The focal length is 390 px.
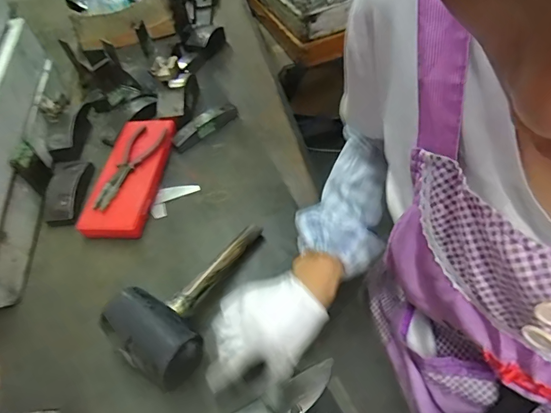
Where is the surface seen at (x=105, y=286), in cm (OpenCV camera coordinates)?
(-24.2, 11.5, 54.3)

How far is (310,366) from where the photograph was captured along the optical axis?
0.450 m

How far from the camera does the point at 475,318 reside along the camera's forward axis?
11.09 inches

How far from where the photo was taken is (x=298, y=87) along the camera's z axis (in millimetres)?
1773

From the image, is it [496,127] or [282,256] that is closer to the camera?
[496,127]

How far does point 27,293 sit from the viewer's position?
556 millimetres

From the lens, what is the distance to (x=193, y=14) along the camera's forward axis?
3.558 ft

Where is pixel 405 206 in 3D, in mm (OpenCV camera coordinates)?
(105, 0, 326)

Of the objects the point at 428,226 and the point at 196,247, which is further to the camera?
the point at 196,247

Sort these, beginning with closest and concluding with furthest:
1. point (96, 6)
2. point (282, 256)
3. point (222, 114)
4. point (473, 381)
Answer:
point (473, 381) → point (282, 256) → point (222, 114) → point (96, 6)

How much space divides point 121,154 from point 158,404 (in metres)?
0.419

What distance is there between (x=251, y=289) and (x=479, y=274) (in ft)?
0.805

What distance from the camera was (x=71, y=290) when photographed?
55.1 cm

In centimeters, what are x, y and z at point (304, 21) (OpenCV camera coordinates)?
(8.6, -56.9, 120.5)

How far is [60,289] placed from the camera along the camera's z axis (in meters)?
0.557

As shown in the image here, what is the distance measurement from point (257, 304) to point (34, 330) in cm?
33.7

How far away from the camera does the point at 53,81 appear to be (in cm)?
80.2

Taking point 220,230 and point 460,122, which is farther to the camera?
point 220,230

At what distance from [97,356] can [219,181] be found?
318 mm

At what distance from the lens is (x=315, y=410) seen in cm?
41.1

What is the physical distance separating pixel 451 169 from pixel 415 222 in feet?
0.177

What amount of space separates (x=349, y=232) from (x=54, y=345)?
40.9 centimetres

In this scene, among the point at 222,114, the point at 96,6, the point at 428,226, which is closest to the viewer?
the point at 428,226
